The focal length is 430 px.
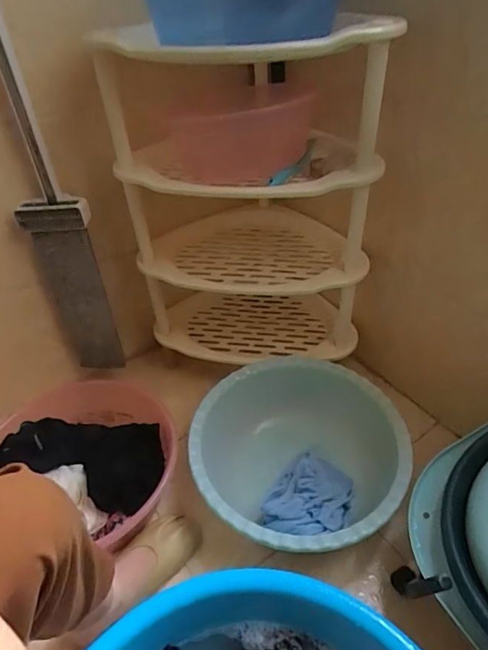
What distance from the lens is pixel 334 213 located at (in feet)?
3.309

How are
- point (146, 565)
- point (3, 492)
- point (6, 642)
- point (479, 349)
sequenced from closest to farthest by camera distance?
point (6, 642)
point (3, 492)
point (146, 565)
point (479, 349)

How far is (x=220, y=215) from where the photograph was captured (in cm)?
99.4

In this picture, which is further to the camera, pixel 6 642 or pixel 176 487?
pixel 176 487

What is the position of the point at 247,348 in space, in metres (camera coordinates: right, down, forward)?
(0.007, 0.055, 1.004)

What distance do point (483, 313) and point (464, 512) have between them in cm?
33.6

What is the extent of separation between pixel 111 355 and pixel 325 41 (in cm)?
73.5

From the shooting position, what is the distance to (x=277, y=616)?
0.572 meters

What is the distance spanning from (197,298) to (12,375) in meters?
0.451

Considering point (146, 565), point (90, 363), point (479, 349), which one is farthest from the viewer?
point (90, 363)

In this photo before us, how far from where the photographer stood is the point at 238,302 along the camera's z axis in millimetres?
1105

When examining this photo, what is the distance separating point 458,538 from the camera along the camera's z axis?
0.563m

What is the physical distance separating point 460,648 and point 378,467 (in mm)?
291

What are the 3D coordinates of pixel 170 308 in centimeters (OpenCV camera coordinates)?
(-18.1, -4.0, 106.9)

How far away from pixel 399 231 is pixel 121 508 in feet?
2.314

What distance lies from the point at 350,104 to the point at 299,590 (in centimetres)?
78.8

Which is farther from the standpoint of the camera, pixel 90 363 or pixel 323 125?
pixel 90 363

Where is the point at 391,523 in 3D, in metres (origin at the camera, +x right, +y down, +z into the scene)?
(0.250, 0.336, 0.733)

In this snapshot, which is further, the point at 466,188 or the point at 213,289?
the point at 213,289

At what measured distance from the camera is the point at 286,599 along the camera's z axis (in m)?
0.546

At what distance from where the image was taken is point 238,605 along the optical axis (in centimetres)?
56.1

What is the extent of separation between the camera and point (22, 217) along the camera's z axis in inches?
29.96

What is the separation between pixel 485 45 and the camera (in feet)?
2.002
